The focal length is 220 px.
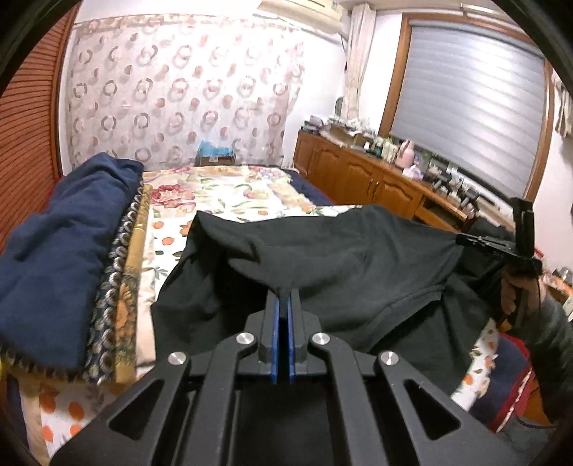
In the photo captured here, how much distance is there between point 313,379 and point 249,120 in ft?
7.176

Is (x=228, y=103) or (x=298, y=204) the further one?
(x=228, y=103)

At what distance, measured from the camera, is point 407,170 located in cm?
129.7

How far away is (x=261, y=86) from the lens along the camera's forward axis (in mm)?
1702

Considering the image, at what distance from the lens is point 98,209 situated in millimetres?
168

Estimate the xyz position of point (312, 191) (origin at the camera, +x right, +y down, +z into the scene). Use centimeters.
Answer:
(17.1, -28.5, 131.6)

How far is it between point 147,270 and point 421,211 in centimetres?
144.5

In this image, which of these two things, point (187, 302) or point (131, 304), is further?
point (187, 302)

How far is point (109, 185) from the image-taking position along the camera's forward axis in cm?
19.5

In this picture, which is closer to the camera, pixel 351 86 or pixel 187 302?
pixel 187 302

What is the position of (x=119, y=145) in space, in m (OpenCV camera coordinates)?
(-1.447, -0.817, 1.401)

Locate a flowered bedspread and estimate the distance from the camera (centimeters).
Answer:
(229,193), 111.6 centimeters

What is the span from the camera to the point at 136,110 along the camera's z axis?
4.310 ft

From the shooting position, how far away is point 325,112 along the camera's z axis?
2.180 metres

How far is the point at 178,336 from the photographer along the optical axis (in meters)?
0.178

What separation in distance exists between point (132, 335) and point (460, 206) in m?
1.560

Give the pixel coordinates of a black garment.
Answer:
(340, 258)

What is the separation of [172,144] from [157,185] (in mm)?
898

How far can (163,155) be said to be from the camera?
1686 millimetres
